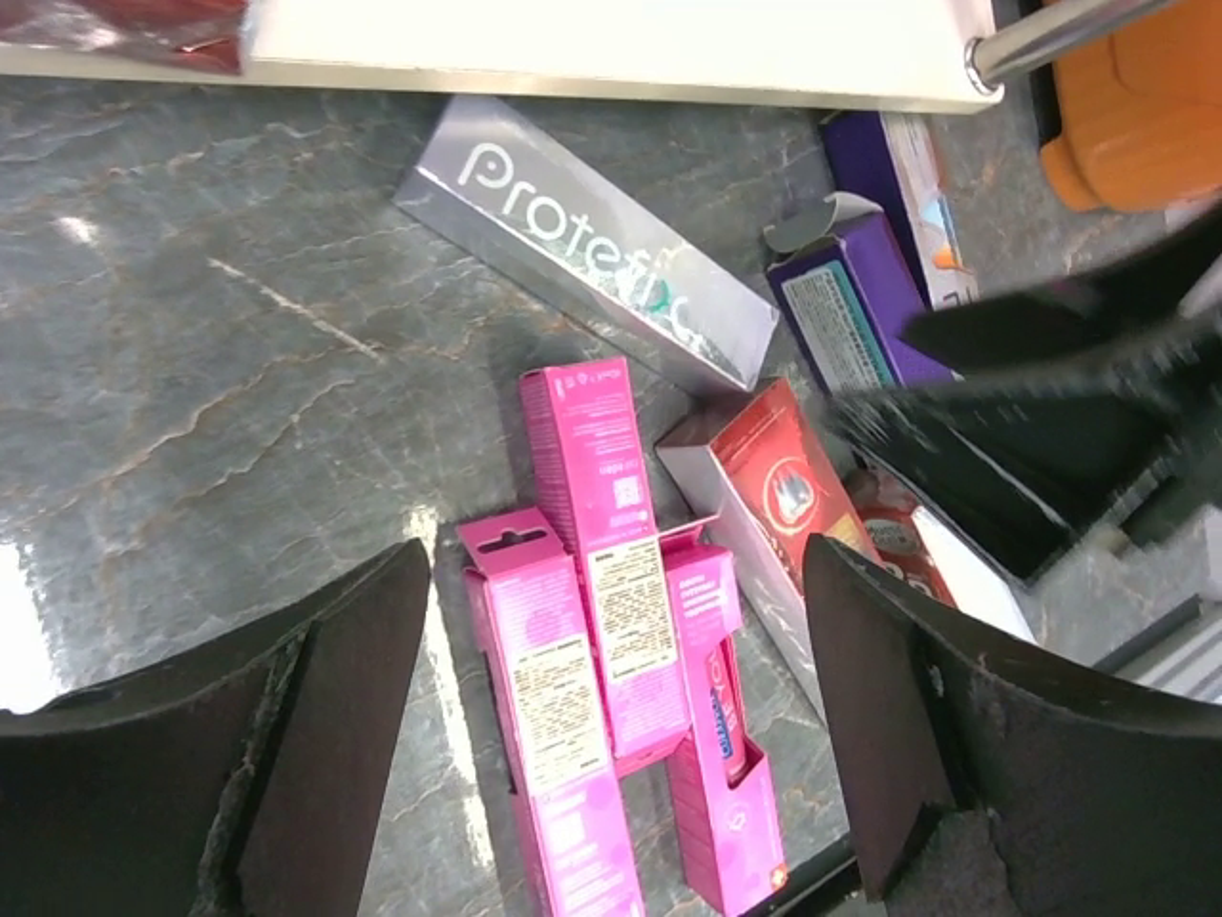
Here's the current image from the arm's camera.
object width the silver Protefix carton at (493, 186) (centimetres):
5.4
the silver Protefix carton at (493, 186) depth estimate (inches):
10.8
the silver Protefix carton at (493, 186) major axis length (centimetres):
16.6
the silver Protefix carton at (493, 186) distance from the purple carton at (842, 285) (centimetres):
18.3
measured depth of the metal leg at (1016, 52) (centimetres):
37.3
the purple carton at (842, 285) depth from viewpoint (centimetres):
36.8
